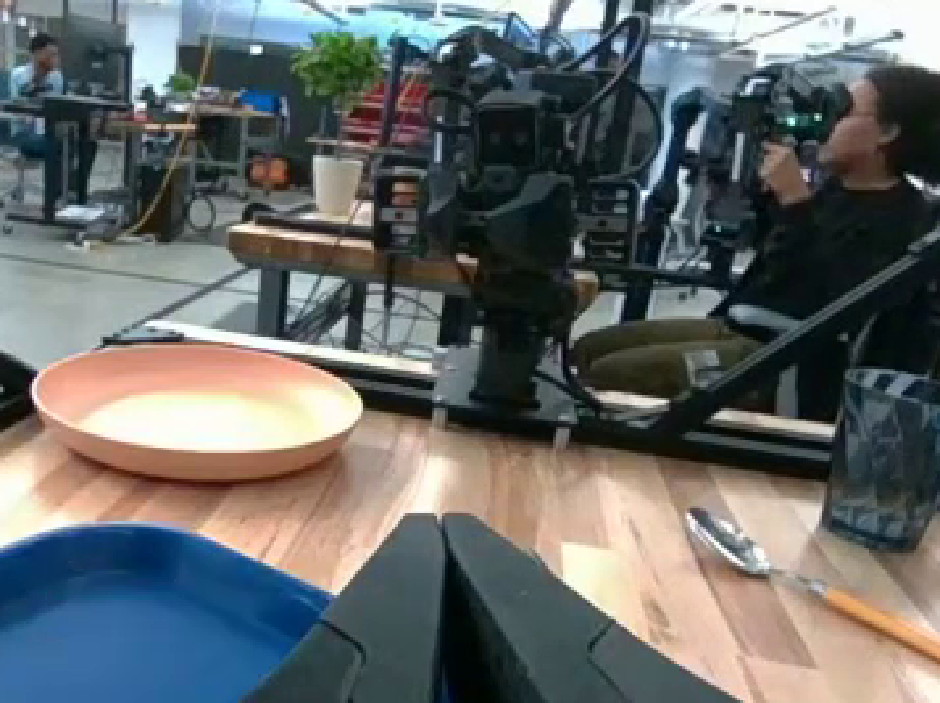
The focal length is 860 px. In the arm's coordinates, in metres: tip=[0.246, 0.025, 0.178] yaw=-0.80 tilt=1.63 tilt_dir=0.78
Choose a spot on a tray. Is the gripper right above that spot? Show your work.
Tray: pixel (109, 625)
Going straight down, the gripper lands: below the picture
Gap right in the picture ~ -0.123 m
Gap up in the picture ~ 0.273 m
Picture right, in the arm's axes = (cos(yaw), sin(yaw)) = (cos(-0.80), sin(-0.80)) = (0.697, -0.717)
Picture up, in the arm's axes = (-sin(yaw), cos(yaw)) = (0.717, 0.697)
Move = gap right * picture right + gap up * picture up = -0.123 * (0.697, -0.717) + 0.273 * (0.717, 0.697) = (0.110, 0.278) m
Target = tip + move = (0.246, 0.025) + (0.110, 0.278) = (0.356, 0.303) m
Distance to move = sqrt(0.110**2 + 0.278**2) = 0.299 m
Lined up (within 0.02 m)? 0.299 >= 0.02, so no
